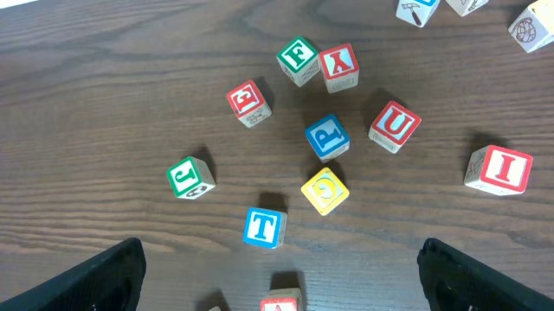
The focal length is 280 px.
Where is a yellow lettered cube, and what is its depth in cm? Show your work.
Pixel: (325, 190)
Opposite edges: (313, 177), (337, 205)
Size in the image = sqrt((337 - 313)**2 + (205 - 177)**2) = 37 px
Real size ~ 3.0 cm
Distance from the camera = focal length * real size / size in the image = 280 * 3.0 / 37 = 22.7 cm
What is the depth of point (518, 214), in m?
0.227
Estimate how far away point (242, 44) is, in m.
0.316
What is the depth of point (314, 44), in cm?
29.6
